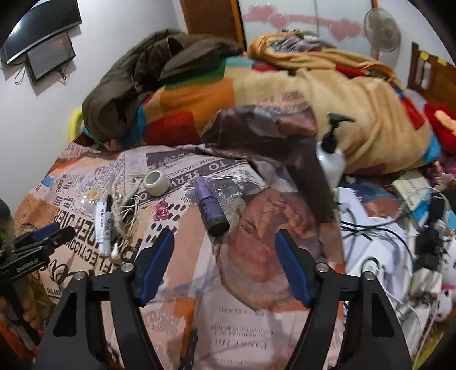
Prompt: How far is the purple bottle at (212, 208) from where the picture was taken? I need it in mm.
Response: 198

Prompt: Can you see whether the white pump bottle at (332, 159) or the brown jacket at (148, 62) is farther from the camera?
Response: brown jacket

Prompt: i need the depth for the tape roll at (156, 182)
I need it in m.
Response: 0.241

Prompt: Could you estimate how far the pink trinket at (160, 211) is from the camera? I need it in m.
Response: 0.235

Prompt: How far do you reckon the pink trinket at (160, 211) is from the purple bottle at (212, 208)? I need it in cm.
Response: 8.4

